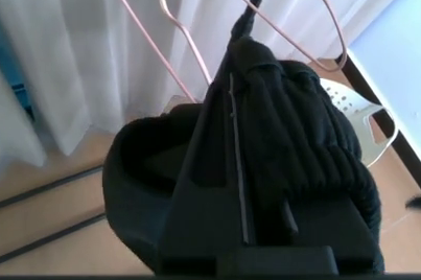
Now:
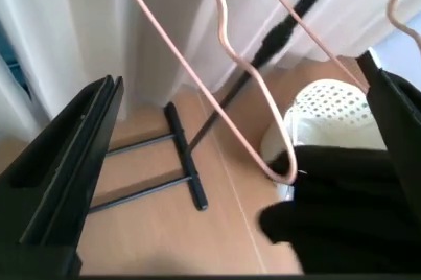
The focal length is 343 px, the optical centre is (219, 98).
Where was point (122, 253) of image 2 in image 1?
[129, 258]
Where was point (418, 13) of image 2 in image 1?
[383, 10]
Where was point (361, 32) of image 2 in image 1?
[335, 33]
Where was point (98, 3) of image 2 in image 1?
[89, 18]
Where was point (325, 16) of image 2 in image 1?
[296, 19]
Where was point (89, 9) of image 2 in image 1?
[81, 25]
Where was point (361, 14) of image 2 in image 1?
[330, 14]
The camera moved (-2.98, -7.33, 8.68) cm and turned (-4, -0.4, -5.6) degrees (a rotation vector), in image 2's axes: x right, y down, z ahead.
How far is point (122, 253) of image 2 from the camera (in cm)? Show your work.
Match in image 1: (129, 258)
Lens distortion: small
Without the rotation = (129, 258) rotated by (4, 0.4, 5.6) degrees = (120, 220)
Parallax in y = 220 - 253 = -33 px
Pixels from centre = 220 - 98 = 122 px
Depth = (focal length * move down - pixels from centre * move ahead) / parallax = (343 * (-7.33) - 122 * 8.68) / (-33) = (-2514.19 - 1058.96) / (-33) = -3573.15 / (-33) = 108.3 cm
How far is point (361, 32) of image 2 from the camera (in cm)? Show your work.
Match in image 1: (335, 33)
Lens distortion: small
Without the rotation = (335, 33) rotated by (4, 0.4, 5.6) degrees = (346, 20)
Parallax in x = 346 - 361 = -15 px
Pixels from centre = 346 - 219 = 127 px
Depth = (focal length * move right - pixels from centre * move ahead) / parallax = (343 * (-2.98) - 127 * 8.68) / (-15) = (-1022.14 - 1102.36) / (-15) = -2124.5 / (-15) = 141.6 cm
